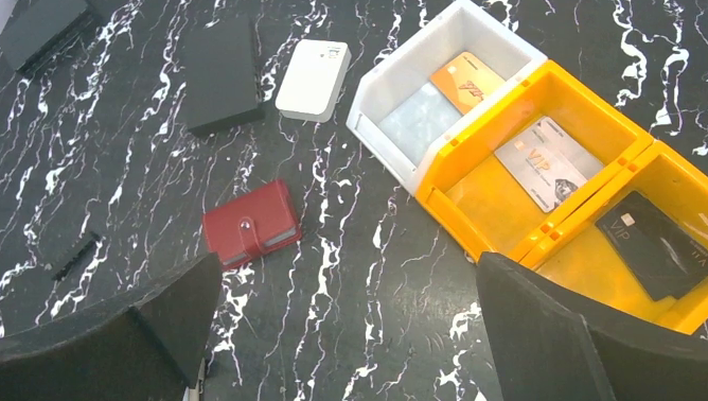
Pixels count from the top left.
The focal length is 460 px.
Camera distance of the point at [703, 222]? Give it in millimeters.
395 mm.
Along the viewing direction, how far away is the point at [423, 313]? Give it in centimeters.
46.7 cm.
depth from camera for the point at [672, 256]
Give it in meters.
0.419 m.
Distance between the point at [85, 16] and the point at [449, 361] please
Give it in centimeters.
76.0 cm.
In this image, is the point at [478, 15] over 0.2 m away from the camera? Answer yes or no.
Yes.
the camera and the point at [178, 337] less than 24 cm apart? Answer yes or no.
Yes.
